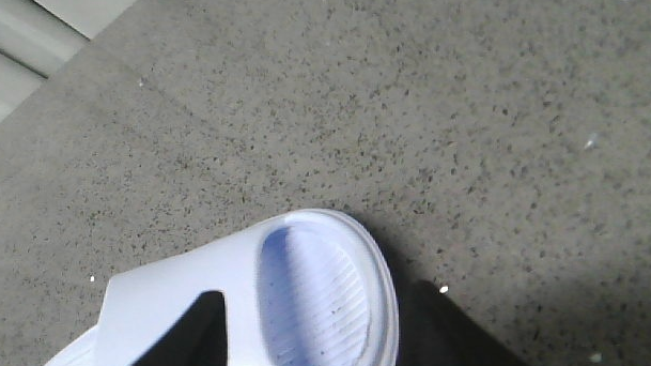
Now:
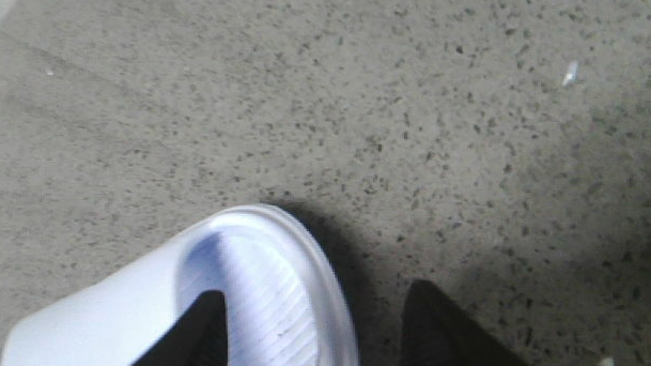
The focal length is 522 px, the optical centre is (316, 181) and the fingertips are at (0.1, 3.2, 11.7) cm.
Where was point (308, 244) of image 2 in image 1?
[369, 242]
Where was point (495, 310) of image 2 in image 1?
[512, 312]
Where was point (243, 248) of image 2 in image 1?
[309, 241]
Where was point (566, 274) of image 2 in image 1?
[570, 289]
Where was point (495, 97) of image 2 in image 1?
[530, 151]
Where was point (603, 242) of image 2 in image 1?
[602, 267]
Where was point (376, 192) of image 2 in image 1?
[423, 212]
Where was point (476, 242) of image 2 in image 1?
[501, 259]
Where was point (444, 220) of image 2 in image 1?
[477, 240]
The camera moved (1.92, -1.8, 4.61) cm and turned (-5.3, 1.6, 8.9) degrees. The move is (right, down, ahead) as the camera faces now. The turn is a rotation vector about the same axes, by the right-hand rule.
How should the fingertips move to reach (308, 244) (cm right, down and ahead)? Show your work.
Match in image 1: (369, 242)
Lens distortion: small
Without the rotation = (369, 242) rotated by (5.3, -1.6, -8.9) degrees = (359, 186)
Parallax in y = 186 - 244 = -58 px
Pixels from centre = 186 - 181 = 5 px
Depth = (focal length * move down - pixels from centre * move ahead) / parallax = (522 * (-1.8) - 5 * 4.61) / (-58) = (-939.6 - 23.05) / (-58) = -962.65 / (-58) = 16.6 cm
Right of the camera = (x - centre x) * depth / focal length = (308 - 316) * 16.6 / 522 = -0.3 cm
Down from the camera = (y - centre y) * depth / focal length = (244 - 181) * 16.6 / 522 = 2.0 cm
From the fingertips = (right, down, depth) - fingertips = (-0.3, 2.0, 16.6) - (0.1, 3.2, 11.7) = (-0.4, -1.2, 4.9) cm
Between the fingers? no
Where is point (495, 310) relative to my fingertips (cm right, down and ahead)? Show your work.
Match in image 1: (512, 312)
Lens distortion: small
Without the rotation = (512, 312) rotated by (5.3, -1.6, -8.9) degrees = (506, 231)
Parallax in y = 231 - 310 = -79 px
Pixels from centre = 231 - 181 = 50 px
Depth = (focal length * move down - pixels from centre * move ahead) / parallax = (522 * (-1.8) - 50 * 4.61) / (-79) = (-939.6 - 230.5) / (-79) = -1170.1 / (-79) = 14.8 cm
Right of the camera = (x - centre x) * depth / focal length = (495 - 316) * 14.8 / 522 = 5.1 cm
Down from the camera = (y - centre y) * depth / focal length = (310 - 181) * 14.8 / 522 = 3.7 cm
From the fingertips = (right, down, depth) - fingertips = (5.1, 3.7, 14.8) - (0.1, 3.2, 11.7) = (5.0, 0.5, 3.1) cm
Between the fingers? no
